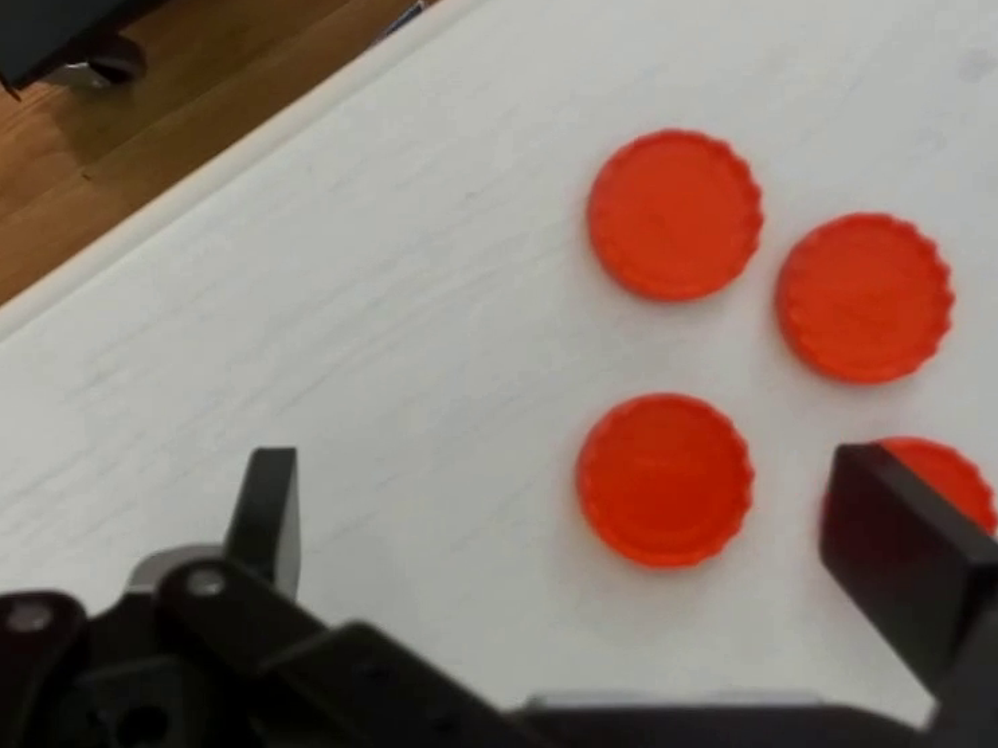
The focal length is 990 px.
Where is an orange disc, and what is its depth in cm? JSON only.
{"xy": [672, 210], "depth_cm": 17.9}
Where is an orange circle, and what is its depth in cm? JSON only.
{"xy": [863, 284], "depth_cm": 18.1}
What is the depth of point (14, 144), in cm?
79.9
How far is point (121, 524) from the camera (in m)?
0.177
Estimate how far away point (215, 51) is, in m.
0.807
